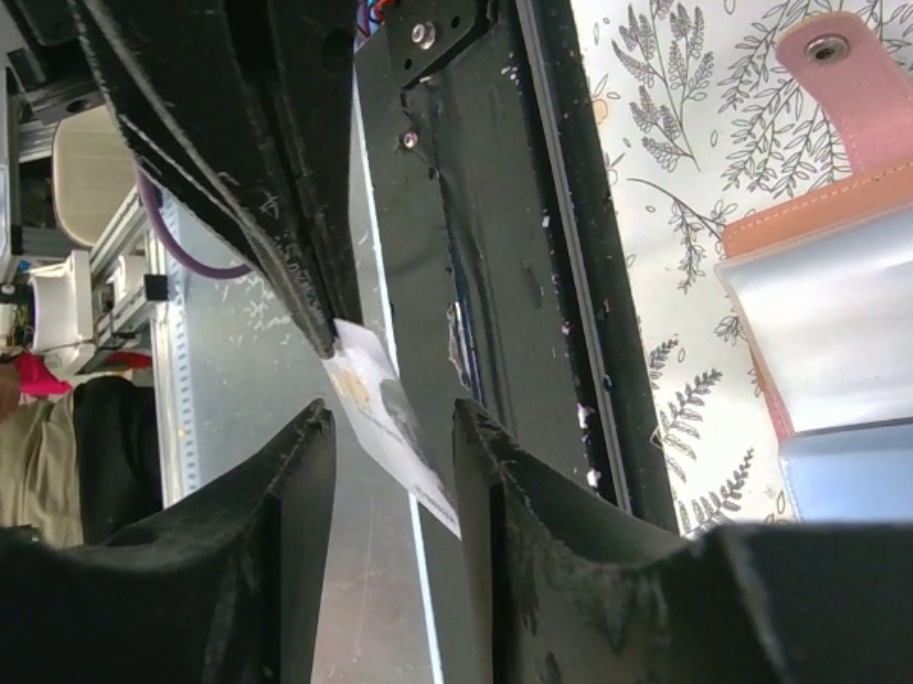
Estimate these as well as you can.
**side-to-side offset of the card holder at pixel <878, 276> from fingertips
Give it in inches.**
right 5.5

